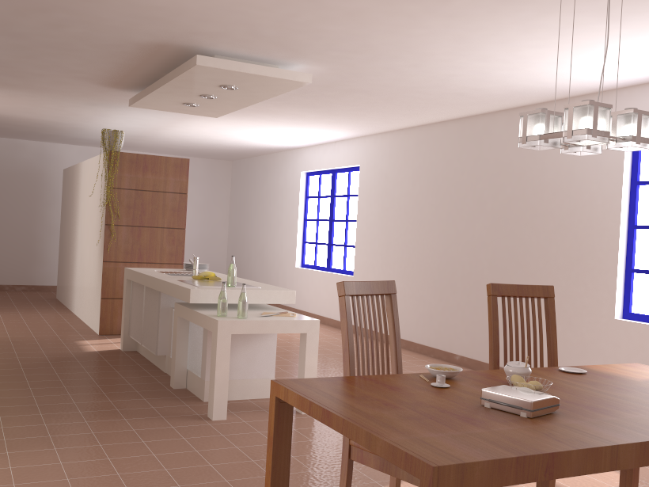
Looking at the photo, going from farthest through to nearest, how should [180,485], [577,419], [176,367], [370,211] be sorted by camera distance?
1. [370,211]
2. [176,367]
3. [180,485]
4. [577,419]

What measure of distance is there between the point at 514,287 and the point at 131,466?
2.09 meters

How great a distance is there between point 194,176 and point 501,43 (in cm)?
907

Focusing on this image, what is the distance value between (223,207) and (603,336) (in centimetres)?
867

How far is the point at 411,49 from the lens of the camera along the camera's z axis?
469cm

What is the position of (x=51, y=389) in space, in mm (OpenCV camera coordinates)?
(-1969, 1057, 5017)

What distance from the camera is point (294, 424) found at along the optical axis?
4540mm

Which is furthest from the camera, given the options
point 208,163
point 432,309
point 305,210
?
point 208,163

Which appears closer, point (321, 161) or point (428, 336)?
point (428, 336)

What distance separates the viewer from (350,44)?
15.2 feet

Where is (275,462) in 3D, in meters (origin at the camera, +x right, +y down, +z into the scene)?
(-0.16, 0.73, 2.33)

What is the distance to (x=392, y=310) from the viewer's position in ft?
9.55

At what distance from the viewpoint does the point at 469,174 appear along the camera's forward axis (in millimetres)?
7077

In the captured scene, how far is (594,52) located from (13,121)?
24.8 feet

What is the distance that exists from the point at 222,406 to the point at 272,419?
90.1 inches

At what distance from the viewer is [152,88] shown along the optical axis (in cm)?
593

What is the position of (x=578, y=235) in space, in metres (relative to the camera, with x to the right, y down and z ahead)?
(2.08, -0.07, 5.84)

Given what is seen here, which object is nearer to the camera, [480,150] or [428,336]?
[480,150]

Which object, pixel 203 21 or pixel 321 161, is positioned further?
pixel 321 161

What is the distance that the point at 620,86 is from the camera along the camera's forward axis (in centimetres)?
547

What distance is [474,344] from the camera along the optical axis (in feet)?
22.7

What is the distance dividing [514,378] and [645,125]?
3.11ft

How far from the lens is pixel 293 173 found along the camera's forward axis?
10733mm
